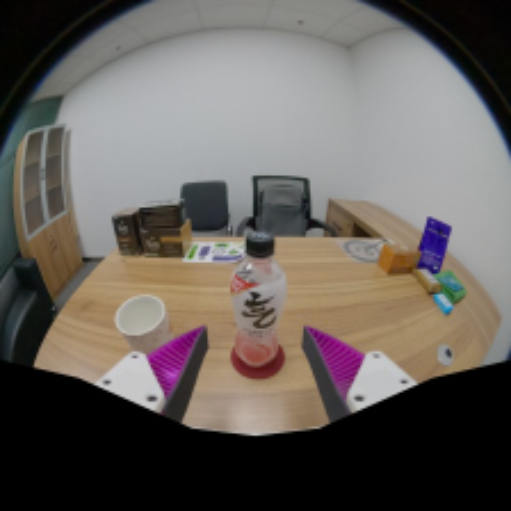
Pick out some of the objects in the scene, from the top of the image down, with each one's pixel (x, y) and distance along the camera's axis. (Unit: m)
- black mesh office chair: [206, 204], 1.447 m
- black mesh office chair: [281, 206], 1.279 m
- dark brown box: [169, 213], 0.525 m
- wooden cabinet: [345, 222], 1.191 m
- dark brown box: [126, 224], 0.537 m
- dark brown box: [156, 242], 0.563 m
- white paper sheet: [199, 252], 0.628 m
- orange box: [393, 258], 0.490 m
- pink beverage bottle: [258, 286], 0.203 m
- white cup: [142, 320], 0.303 m
- red round coaster: [261, 372], 0.271 m

